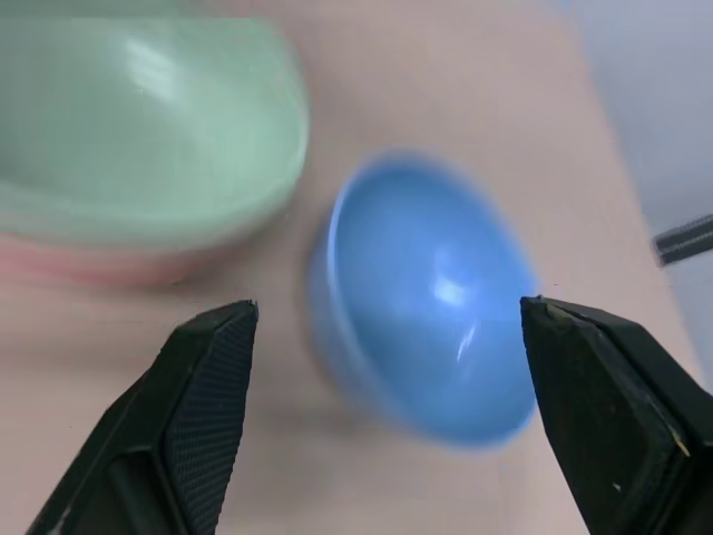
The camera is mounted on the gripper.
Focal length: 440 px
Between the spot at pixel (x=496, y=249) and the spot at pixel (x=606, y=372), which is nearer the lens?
the spot at pixel (x=606, y=372)

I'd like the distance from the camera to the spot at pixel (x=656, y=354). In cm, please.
7 centimeters

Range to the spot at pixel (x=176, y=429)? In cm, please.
6 centimeters

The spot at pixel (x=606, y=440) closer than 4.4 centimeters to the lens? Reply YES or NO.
NO

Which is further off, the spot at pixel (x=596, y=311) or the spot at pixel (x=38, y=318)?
the spot at pixel (x=38, y=318)

